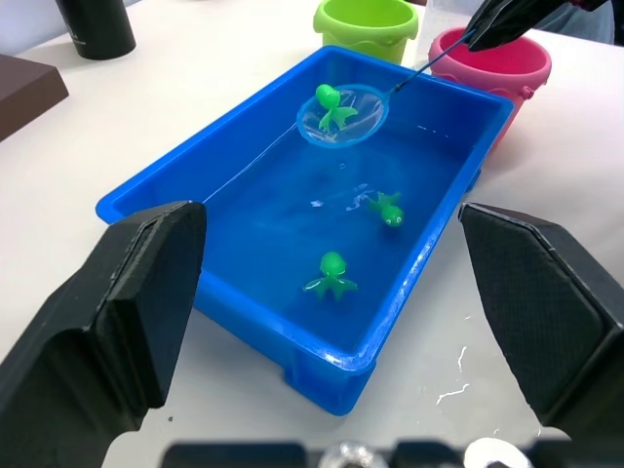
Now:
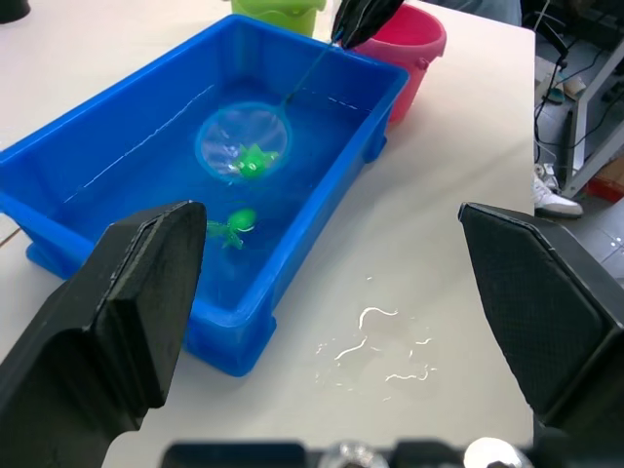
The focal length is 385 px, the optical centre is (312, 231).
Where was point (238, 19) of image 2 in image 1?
[333, 51]
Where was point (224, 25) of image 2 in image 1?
[320, 57]
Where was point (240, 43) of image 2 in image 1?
[333, 74]
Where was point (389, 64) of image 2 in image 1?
[491, 94]
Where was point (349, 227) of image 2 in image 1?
[447, 263]
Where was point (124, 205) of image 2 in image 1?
[224, 231]
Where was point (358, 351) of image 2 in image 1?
[462, 398]
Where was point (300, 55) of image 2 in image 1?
[395, 84]
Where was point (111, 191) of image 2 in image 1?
[212, 218]
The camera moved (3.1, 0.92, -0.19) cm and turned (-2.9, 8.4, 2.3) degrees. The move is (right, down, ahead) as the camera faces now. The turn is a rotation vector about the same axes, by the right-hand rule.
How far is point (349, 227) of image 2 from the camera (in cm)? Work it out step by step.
Match in image 1: (447, 263)
Lens distortion: small
Without the rotation = (447, 263) rotated by (2.9, -8.4, -2.3) degrees = (387, 238)
Shift in x = 387 − 349 = 38 px
Pixels from centre = 387 − 312 = 75 px
Depth = (focal length × move right − pixels from centre × move ahead) ÷ shift = (385 × 3.1 − 75 × (-0.19)) ÷ 38 = (1193.5 − (-14.25)) ÷ 38 = 1207.75 ÷ 38 = 31.8 cm
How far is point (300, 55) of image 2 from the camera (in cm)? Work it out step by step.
Match in image 1: (395, 84)
Lens distortion: small
Without the rotation = (395, 84) rotated by (2.9, -8.4, -2.3) degrees = (332, 62)
Shift in x = 332 − 300 = 32 px
Pixels from centre = 332 − 312 = 20 px
Depth = (focal length × move right − pixels from centre × move ahead) ÷ shift = (385 × 3.1 − 20 × (-0.19)) ÷ 32 = (1193.5 − (-3.8)) ÷ 32 = 1197.3 ÷ 32 = 37.4 cm
